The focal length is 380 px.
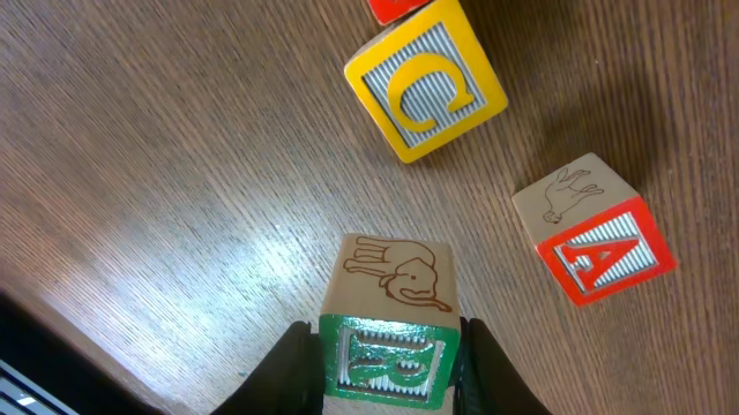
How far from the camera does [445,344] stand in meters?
0.078

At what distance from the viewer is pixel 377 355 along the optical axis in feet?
0.265

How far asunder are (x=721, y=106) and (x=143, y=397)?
12.02 inches

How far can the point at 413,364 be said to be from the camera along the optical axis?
3.17 inches

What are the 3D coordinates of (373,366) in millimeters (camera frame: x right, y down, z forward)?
(2, 35, 82)

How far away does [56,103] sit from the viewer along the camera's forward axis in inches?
5.33

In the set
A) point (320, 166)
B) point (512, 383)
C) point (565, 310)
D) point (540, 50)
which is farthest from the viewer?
point (565, 310)

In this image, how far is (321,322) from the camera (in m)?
0.080

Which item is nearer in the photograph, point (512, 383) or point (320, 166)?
point (512, 383)

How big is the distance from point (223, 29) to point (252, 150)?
4.0 centimetres

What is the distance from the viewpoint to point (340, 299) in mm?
83

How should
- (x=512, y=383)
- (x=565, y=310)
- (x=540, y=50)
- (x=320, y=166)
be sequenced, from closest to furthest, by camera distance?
1. (x=512, y=383)
2. (x=540, y=50)
3. (x=320, y=166)
4. (x=565, y=310)

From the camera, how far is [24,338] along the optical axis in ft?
0.657

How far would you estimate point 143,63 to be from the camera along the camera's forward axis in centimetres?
12.5

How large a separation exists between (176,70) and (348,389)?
0.113 meters

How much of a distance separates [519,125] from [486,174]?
0.020m

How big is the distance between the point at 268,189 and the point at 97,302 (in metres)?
0.121

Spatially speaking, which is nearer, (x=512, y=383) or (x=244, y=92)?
(x=512, y=383)

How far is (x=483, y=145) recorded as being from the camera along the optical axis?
4.96 inches

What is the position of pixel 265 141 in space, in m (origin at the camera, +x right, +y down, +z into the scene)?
(-0.036, -0.023, 0.134)

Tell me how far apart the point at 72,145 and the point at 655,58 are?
0.662 feet

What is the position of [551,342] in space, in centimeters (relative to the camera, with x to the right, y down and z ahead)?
(8.3, 6.2, 16.7)

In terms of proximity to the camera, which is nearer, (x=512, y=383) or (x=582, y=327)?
(x=512, y=383)
